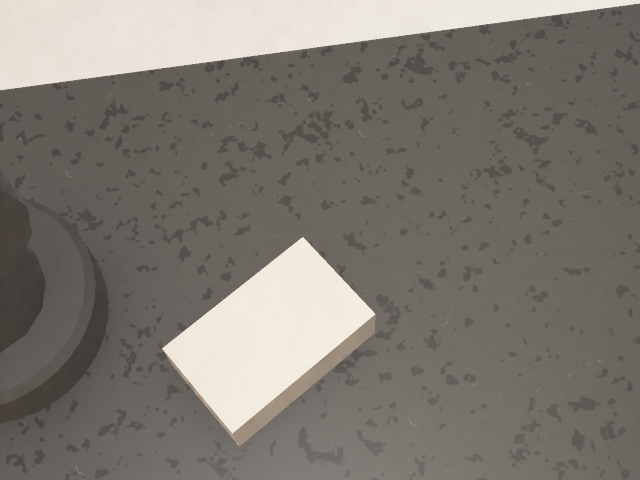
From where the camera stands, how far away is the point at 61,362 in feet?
1.49

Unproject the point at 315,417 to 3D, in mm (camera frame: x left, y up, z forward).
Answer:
(2, -84, 472)

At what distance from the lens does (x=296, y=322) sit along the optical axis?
462mm

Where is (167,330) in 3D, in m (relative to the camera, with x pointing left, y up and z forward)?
(0.076, -0.045, 0.492)

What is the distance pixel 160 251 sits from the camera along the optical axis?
0.51 metres

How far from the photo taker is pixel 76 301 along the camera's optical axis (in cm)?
46.3

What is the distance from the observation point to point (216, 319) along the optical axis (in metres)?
0.46

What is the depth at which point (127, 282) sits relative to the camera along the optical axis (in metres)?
0.50

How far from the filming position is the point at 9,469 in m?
0.47

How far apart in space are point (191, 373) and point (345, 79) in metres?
0.19

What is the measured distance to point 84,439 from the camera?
1.548ft

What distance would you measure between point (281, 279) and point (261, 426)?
0.07 m

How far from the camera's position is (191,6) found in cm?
134.4

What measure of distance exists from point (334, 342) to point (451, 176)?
12.0 cm

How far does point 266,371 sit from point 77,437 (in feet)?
0.33

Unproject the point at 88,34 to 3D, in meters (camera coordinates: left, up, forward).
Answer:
(0.311, 0.276, 1.332)

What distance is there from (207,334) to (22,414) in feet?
0.32

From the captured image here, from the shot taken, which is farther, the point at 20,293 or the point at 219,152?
the point at 219,152

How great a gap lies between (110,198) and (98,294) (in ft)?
0.22

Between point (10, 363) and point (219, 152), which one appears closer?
point (10, 363)
